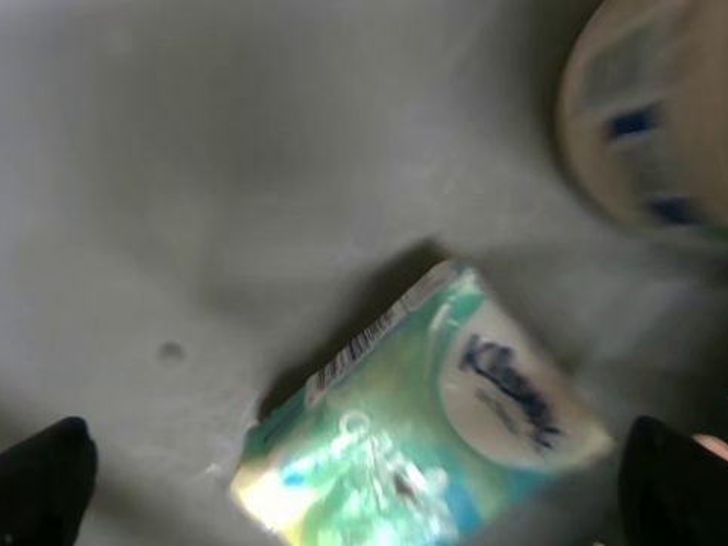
Guess how far the surface at (249, 129) is from the lens. Give it in metres.
=> 0.13 m
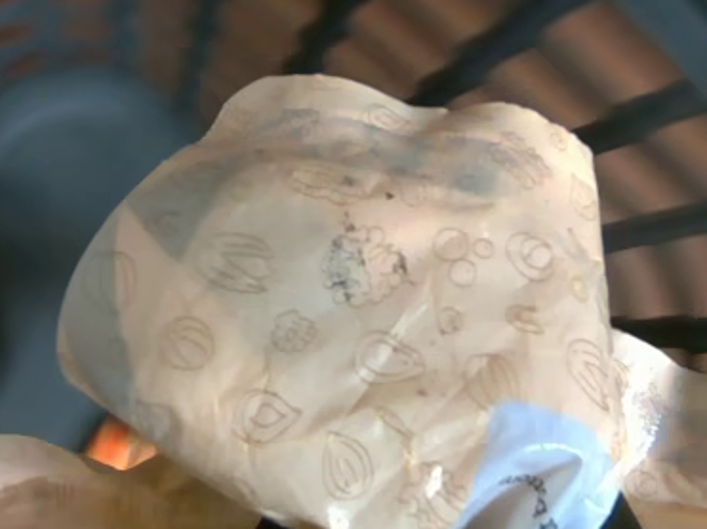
Guess how far the surface at (568, 14) is from the lens. Give it in metres.
=> 0.14 m
